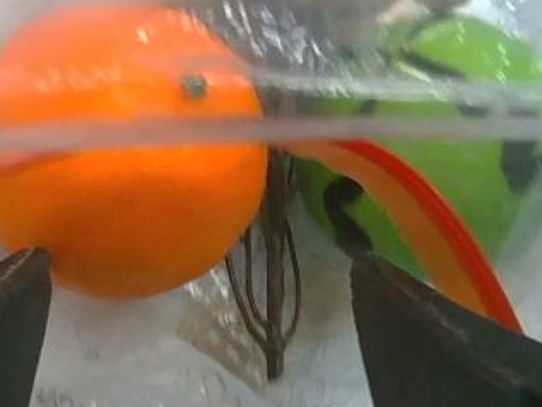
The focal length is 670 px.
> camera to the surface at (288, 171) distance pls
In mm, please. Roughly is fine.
234 mm
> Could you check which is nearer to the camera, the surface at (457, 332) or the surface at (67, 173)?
The surface at (457, 332)
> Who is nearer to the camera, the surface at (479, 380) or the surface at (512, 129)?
The surface at (479, 380)
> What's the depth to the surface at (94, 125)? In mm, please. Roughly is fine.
144 mm
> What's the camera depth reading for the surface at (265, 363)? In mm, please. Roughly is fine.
223 mm
